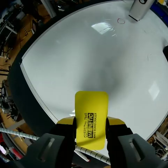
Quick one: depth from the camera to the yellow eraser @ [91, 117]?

9.0 cm

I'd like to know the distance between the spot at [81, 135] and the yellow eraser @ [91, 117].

3.3 cm

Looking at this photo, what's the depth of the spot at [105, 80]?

17.3 cm

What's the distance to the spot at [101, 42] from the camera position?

17.5 cm

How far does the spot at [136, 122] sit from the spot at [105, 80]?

16.6 cm

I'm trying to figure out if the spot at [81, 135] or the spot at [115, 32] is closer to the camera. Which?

The spot at [81, 135]

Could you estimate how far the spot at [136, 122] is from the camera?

16.1 cm

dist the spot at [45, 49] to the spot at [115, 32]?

22.3 cm

